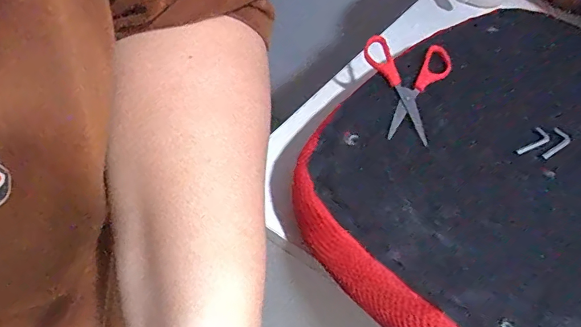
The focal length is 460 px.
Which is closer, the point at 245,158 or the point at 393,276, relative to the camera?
the point at 245,158

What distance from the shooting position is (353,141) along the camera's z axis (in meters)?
0.410

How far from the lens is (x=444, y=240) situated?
0.349 metres

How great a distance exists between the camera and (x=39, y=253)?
0.595 feet

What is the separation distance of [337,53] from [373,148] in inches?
29.06

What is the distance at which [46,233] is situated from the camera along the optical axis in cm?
17.8

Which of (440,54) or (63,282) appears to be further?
(440,54)

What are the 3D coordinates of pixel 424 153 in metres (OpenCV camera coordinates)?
(0.118, -0.009, 0.402)

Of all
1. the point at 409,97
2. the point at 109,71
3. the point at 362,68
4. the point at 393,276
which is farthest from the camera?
the point at 362,68

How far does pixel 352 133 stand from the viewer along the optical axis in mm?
417

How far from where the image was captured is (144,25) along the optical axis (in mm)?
214

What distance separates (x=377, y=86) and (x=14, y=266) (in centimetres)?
36.5

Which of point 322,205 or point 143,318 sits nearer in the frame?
point 143,318

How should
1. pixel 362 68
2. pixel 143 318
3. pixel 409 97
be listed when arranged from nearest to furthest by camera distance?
pixel 143 318 < pixel 409 97 < pixel 362 68

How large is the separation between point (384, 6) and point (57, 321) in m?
0.828

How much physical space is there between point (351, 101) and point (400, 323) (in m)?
0.226

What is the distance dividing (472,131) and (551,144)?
9.5 centimetres

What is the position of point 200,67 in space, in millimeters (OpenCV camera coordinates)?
(-41, -44, 209)

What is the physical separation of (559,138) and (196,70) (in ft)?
1.203

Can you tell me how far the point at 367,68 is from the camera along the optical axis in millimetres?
533

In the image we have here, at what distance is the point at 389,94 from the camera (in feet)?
1.484

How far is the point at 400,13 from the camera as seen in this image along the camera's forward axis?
0.839 m

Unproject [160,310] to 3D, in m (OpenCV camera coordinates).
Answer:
(-0.045, 0.051, 0.159)
